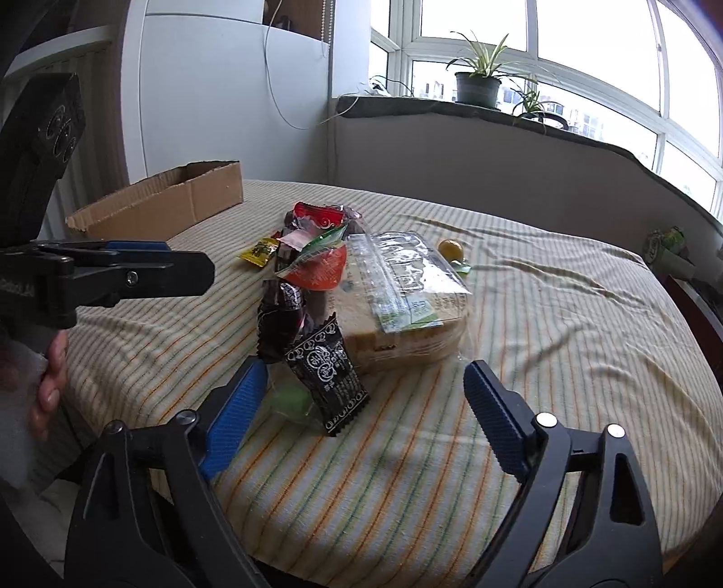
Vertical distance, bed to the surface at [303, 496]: 0.000 m
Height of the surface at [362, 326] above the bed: 0.029 m
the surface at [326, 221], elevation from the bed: 0.040 m
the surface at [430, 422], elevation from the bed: 0.000 m
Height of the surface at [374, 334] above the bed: 0.028 m
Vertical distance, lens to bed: 0.116 m
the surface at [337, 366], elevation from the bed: 0.026 m
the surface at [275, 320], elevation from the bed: 0.042 m
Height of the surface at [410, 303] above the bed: 0.034 m
